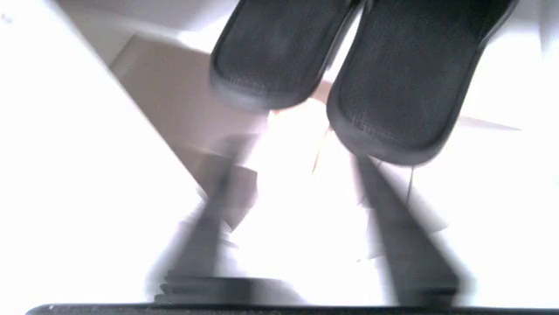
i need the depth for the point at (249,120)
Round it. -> 46 cm
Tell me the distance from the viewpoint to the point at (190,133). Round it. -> 44 cm
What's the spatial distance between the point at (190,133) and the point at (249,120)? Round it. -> 9 cm
